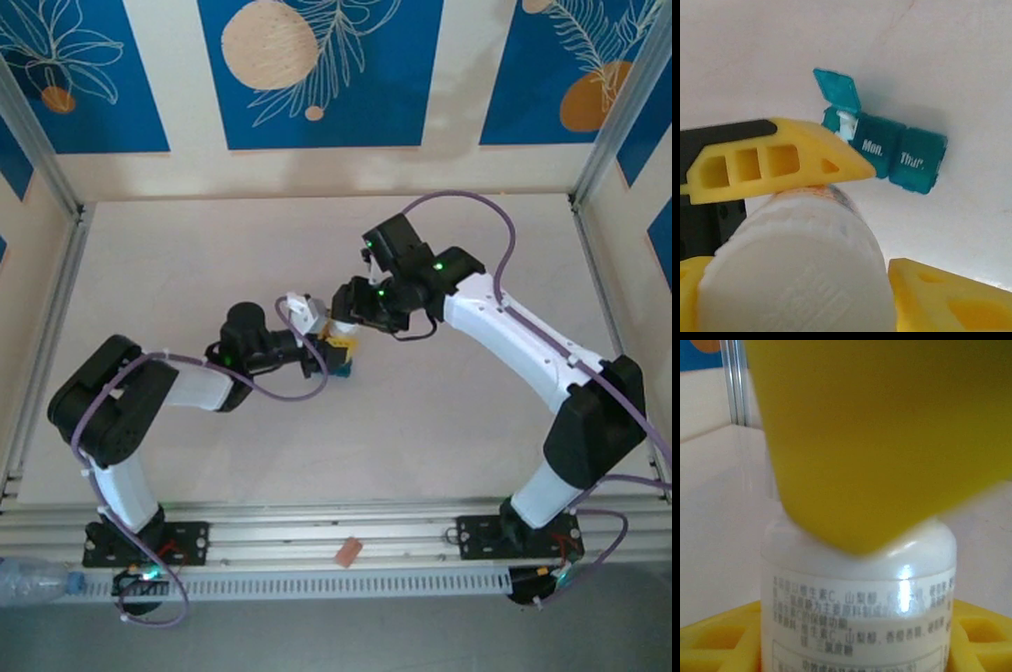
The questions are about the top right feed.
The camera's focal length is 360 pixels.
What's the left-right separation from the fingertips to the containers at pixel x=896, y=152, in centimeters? right by 6.2
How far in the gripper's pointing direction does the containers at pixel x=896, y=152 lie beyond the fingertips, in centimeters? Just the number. 14.2
